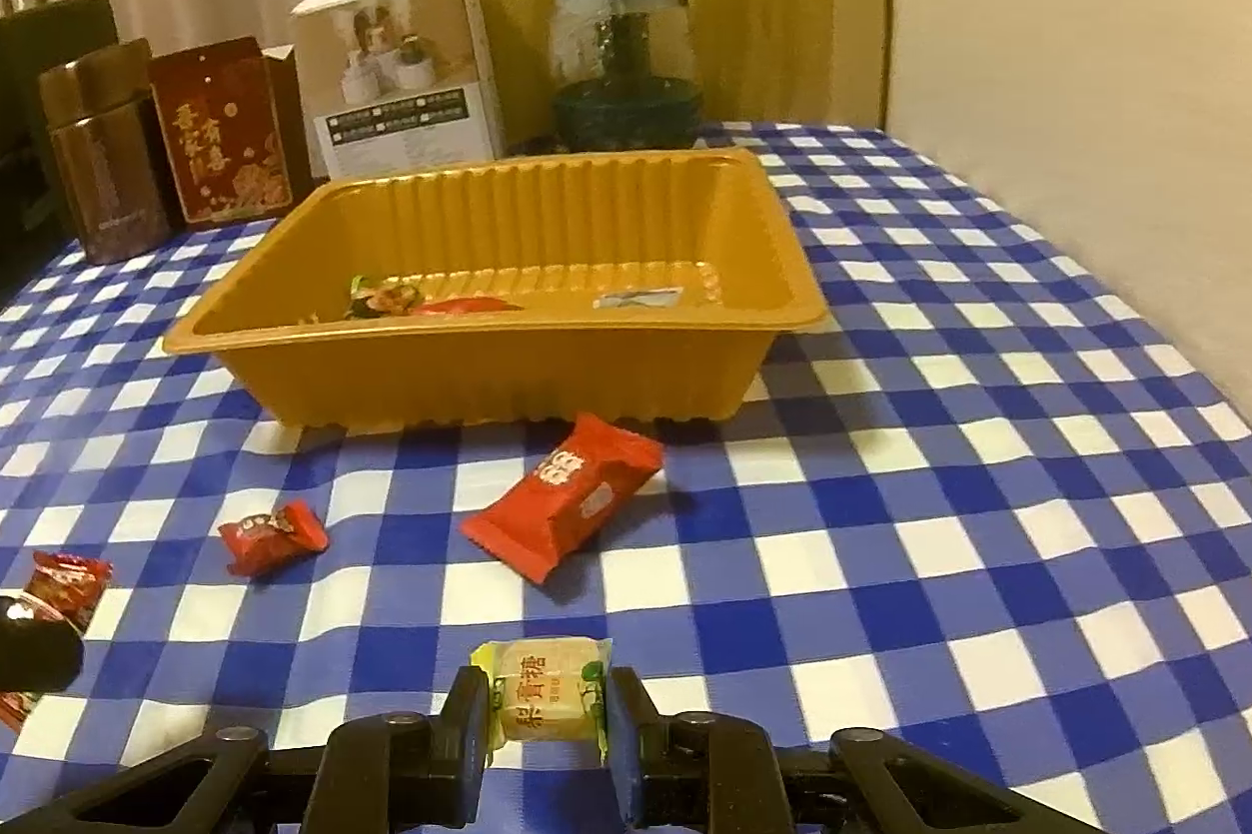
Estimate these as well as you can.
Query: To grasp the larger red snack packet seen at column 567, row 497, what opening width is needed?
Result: 3.1 centimetres.
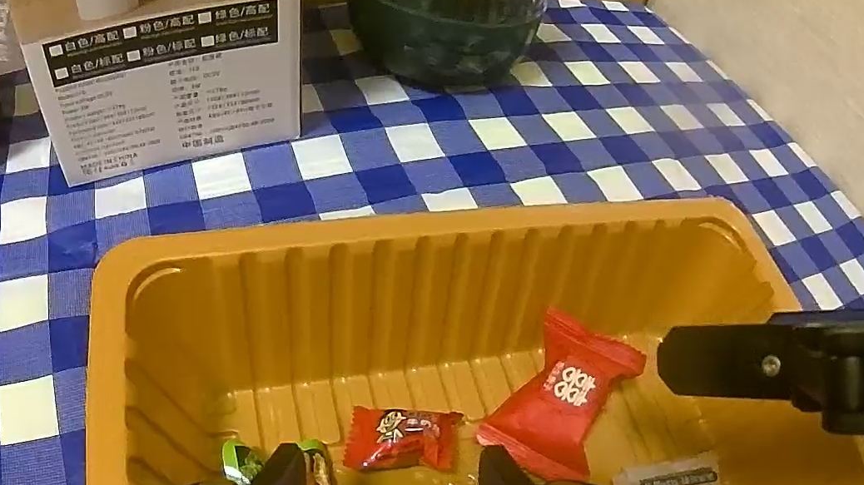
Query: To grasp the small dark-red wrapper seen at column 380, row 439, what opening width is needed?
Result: 2.2 centimetres.
